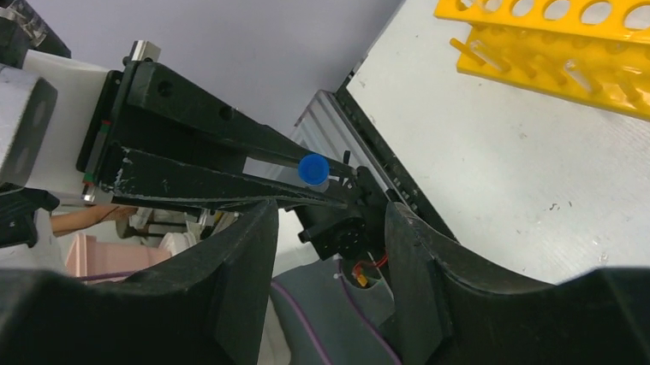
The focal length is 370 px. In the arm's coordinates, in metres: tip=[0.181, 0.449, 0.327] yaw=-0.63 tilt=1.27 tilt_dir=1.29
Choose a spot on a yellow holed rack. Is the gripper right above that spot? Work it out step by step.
Yellow holed rack: at (619, 69)
Going straight down, the gripper lands at: (574, 231)
Offset right in the picture ≈ 0.061 m
Offset up in the picture ≈ 0.144 m
Picture right, in the arm's axes = (cos(yaw), sin(yaw)) = (cos(-0.63), sin(-0.63)) = (0.808, -0.589)
Picture up, in the arm's axes = (-sin(yaw), cos(yaw)) = (0.589, 0.808)
Move = offset right × picture right + offset up × picture up = 0.061 × (0.808, -0.589) + 0.144 × (0.589, 0.808) = (0.134, 0.080) m
New position = tip + move = (0.181, 0.449) + (0.134, 0.080) = (0.315, 0.529) m
Distance to move = √(0.134² + 0.080²) = 0.156 m
Lined up (within 0.02 m)? 0.156 ≥ 0.02, so no
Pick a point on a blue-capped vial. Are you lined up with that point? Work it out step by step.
Blue-capped vial: at (314, 168)
Going straight down, the gripper lands at: (574, 231)
Offset right in the picture ≈ -0.006 m
Offset up in the picture ≈ 0.015 m
Picture right, in the arm's axes = (cos(yaw), sin(yaw)) = (cos(-0.63), sin(-0.63)) = (0.808, -0.589)
Picture up, in the arm's axes = (-sin(yaw), cos(yaw)) = (0.589, 0.808)
Move = offset right × picture right + offset up × picture up = -0.006 × (0.808, -0.589) + 0.015 × (0.589, 0.808) = (0.004, 0.016) m
New position = tip + move = (0.181, 0.449) + (0.004, 0.016) = (0.185, 0.465) m
Distance to move = √(0.004² + 0.016²) = 0.016 m
Lined up (within 0.02 m)? 0.016 < 0.02, so yes
